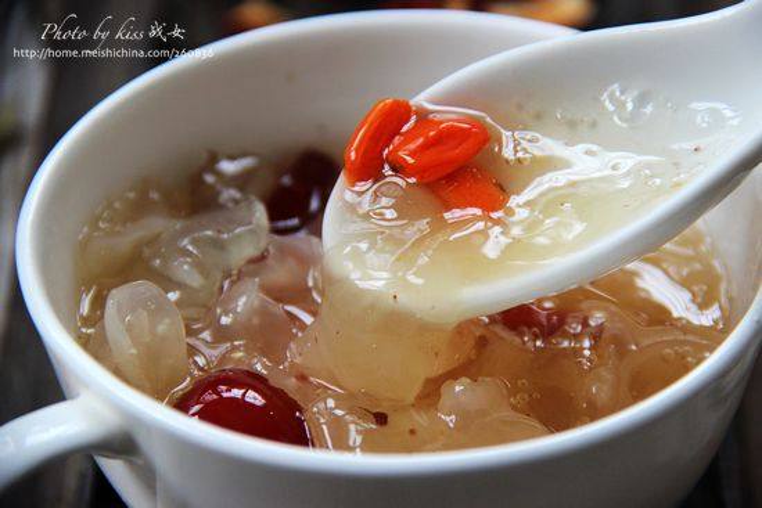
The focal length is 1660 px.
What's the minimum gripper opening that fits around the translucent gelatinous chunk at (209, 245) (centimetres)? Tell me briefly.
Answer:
Just about 1.0 cm.
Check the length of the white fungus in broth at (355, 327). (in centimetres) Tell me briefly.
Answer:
8.7 cm or so.
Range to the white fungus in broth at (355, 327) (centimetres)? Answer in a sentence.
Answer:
I'd estimate 21.6 cm.
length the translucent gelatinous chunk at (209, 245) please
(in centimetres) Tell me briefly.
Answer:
Looks like 1.8 cm.
